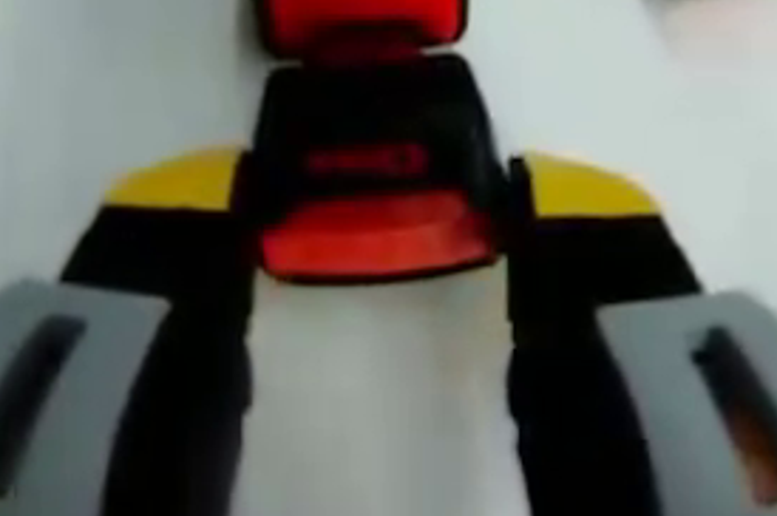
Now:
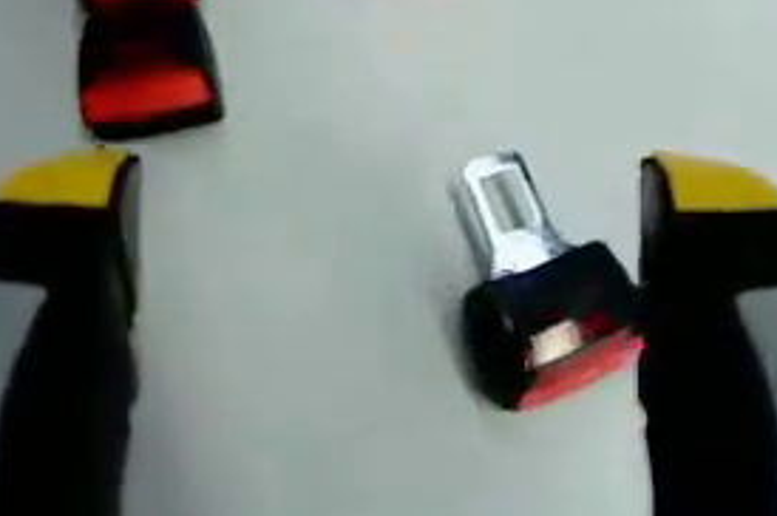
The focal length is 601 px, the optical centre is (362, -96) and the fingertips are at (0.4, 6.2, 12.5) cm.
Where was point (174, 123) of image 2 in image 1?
[438, 272]
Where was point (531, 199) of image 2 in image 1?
out of view
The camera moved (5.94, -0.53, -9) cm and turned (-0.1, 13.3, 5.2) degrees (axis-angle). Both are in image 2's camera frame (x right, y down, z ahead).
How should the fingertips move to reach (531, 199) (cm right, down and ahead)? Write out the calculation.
Match in image 1: out of view, so can't triangulate
Depth by eye ≈ 18.4 cm
Right of the camera ≈ 5.8 cm
Down from the camera ≈ 10.2 cm
From the fingertips = (right, down, depth) − fingertips = (5.8, 10.2, 18.4) − (0.4, 6.2, 12.5) = (5.4, 4.0, 5.9) cm
Would closing now pinch that exact spot? no
